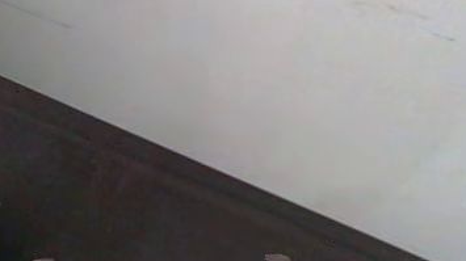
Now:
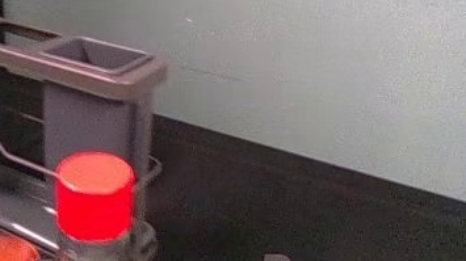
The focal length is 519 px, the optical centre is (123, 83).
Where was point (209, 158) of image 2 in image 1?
[1, 119]
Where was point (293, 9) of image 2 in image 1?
out of view
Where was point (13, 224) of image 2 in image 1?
out of view
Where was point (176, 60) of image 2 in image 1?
out of view
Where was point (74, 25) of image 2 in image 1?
out of view
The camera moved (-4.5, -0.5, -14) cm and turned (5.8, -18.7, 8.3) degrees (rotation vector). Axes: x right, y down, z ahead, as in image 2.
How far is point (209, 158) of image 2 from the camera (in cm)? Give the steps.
Match in image 1: (1, 119)
Lens distortion: small
With the camera's turn undone = (1, 119) rotated by (-5.8, 18.7, -8.3) degrees = (182, 176)
Disparity in x = 182 - 209 = -27 px
Pixels from centre = 182 - 123 = 59 px
Depth = (focal length * move right - pixels from centre * move ahead) / disparity = (519 * (-4.5) - 59 * (-14)) / (-27) = (-2335.5 - (-826)) / (-27) = -1509.5 / (-27) = 55.9 cm
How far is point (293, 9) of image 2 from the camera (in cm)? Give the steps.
Match in image 1: out of view, so can't triangulate
Depth by eye ≈ 81.2 cm
